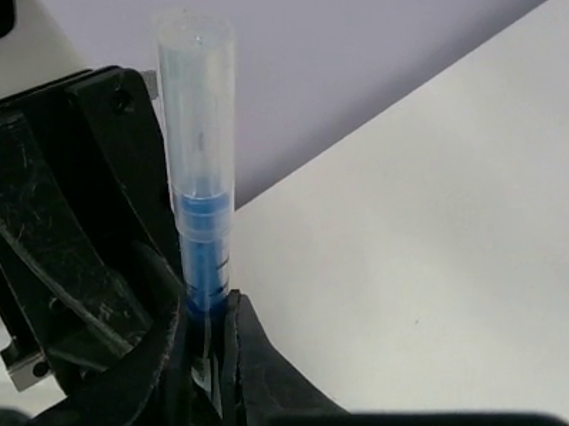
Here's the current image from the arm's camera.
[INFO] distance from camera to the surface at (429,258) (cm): 50
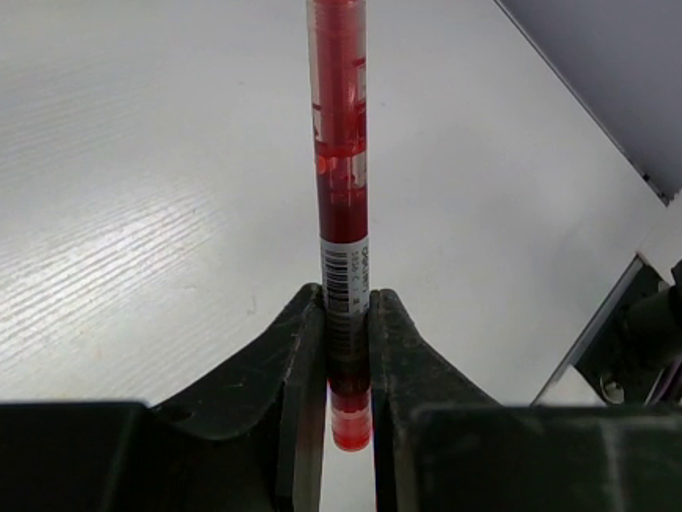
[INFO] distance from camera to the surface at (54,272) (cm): 36
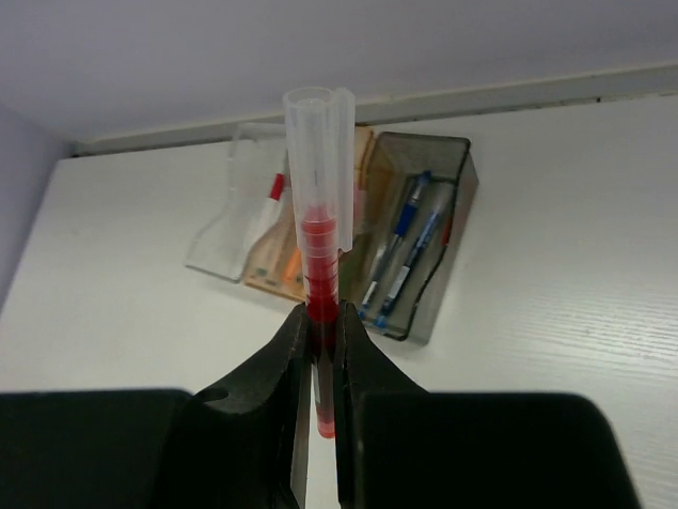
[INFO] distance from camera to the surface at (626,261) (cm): 30
